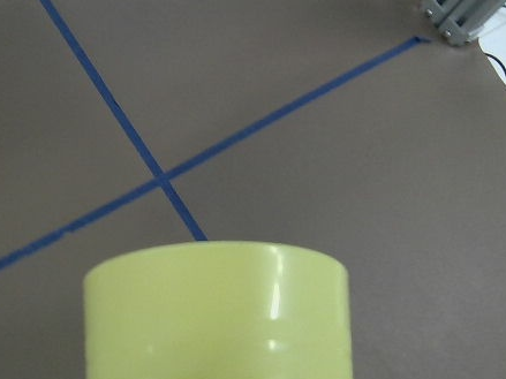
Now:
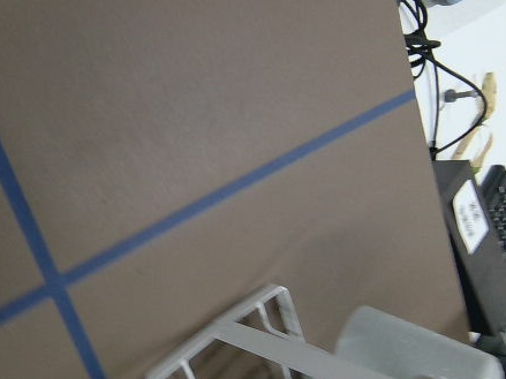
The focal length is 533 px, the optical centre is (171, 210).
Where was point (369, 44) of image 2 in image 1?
out of view
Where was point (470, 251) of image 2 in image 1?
out of view
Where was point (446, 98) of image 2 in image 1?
out of view
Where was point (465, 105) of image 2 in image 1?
out of view
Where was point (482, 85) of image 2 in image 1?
out of view
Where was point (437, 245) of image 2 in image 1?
out of view
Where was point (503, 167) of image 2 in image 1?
out of view
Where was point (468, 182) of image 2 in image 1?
out of view
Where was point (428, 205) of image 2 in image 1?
out of view
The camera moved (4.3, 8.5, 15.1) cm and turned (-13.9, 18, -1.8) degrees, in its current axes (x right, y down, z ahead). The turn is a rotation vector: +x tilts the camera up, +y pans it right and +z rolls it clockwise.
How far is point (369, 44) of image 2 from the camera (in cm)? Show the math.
Match in image 1: out of view, so can't triangulate
Estimated depth ≈ 47.5 cm
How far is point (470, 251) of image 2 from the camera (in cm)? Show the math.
Match in image 1: out of view, so can't triangulate
Estimated depth ≈ 50.4 cm
